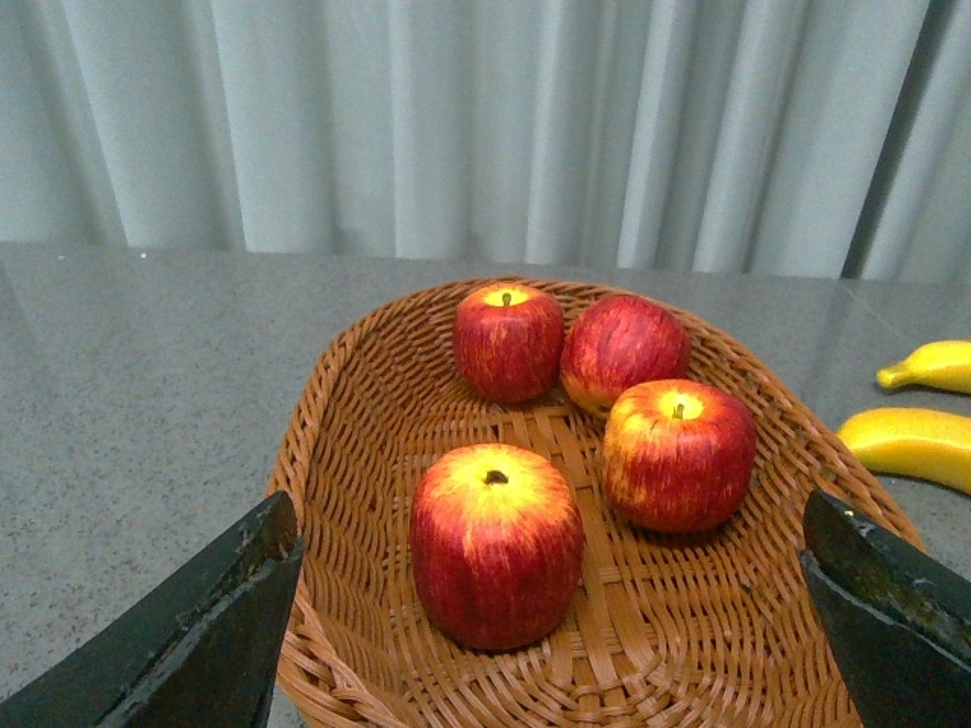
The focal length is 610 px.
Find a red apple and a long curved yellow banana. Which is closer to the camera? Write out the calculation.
Red apple: at (496, 530), depth ~ 21.0 cm
Long curved yellow banana: at (898, 440), depth ~ 34.3 cm
Compare the depths: 21.0 < 34.3
Closer to the camera: red apple
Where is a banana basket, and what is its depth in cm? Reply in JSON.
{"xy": [689, 630], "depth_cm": 24.4}
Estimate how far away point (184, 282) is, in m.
0.582
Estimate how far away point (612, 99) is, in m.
0.605
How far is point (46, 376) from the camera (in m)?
0.427
